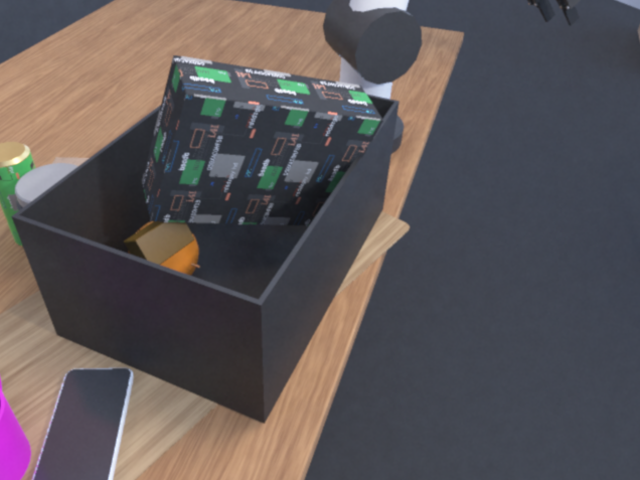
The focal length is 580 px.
Which is the closer of the two, the block @ <159, 241> or pixel <17, 429>?
Pixel <17, 429>.
How much is the distance from the block @ <159, 241> to the box @ <252, 144>, in cm?
Roughly 14.4cm.
Is the box @ <252, 144> more than 100cm from where the picture was taken? (Y/N)
N.
Could you figure out which of pixel <26, 243> and pixel <471, 319> is farther away?
Pixel <471, 319>.
In terms of distance from the camera, does pixel <522, 416> exceed pixel <188, 213>? (Y/N)
Y.
